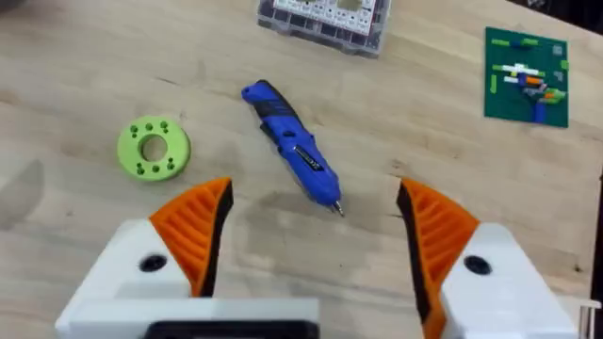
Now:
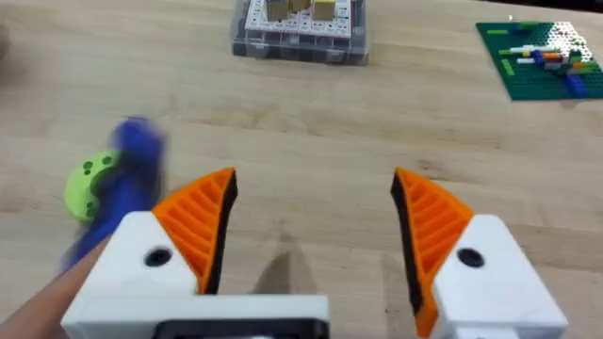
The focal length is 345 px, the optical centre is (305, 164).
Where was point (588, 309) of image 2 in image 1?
out of view
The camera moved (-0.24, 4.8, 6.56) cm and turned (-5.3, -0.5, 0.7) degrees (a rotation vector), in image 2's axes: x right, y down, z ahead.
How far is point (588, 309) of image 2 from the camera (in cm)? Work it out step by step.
Match in image 1: out of view, so can't triangulate
Depth ≈ 44.2 cm
